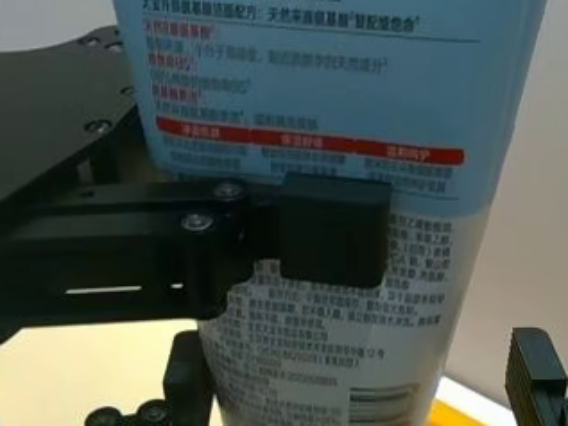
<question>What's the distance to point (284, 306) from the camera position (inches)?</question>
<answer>5.2 inches</answer>
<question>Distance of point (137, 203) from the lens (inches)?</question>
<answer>4.7 inches</answer>
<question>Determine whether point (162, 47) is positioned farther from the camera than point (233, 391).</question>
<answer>no</answer>
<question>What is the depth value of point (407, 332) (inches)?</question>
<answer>5.2 inches</answer>
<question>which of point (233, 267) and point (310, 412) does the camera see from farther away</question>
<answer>point (310, 412)</answer>
